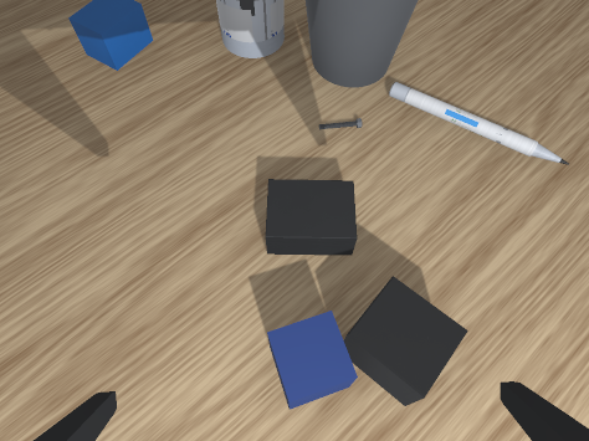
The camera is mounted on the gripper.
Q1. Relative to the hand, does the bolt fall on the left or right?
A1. The bolt is positioned to the gripper's right.

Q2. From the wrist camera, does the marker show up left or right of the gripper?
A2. Relative to the end effector, the marker falls on the right.

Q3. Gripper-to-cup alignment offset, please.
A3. The planar move that aligns the end effector with the cup is 3.4 centimetres right and 14.7 centimetres up.

